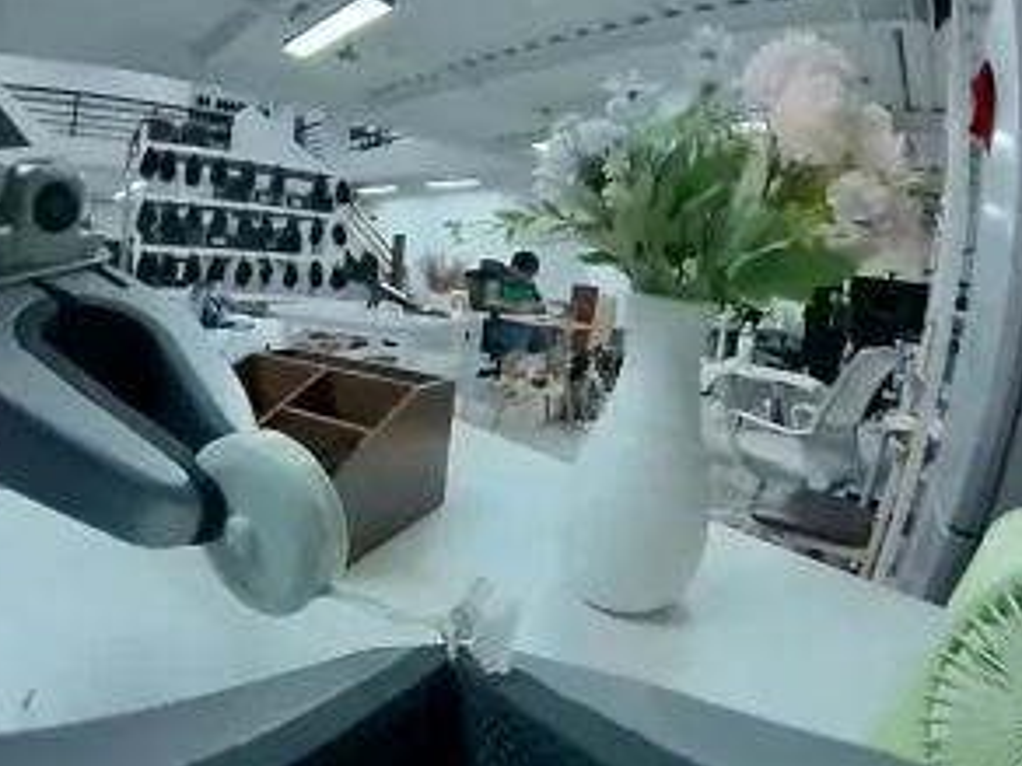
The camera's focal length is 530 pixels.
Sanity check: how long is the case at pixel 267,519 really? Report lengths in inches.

roughly 1.8 in

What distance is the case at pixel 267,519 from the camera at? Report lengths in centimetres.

roughly 12.6 cm

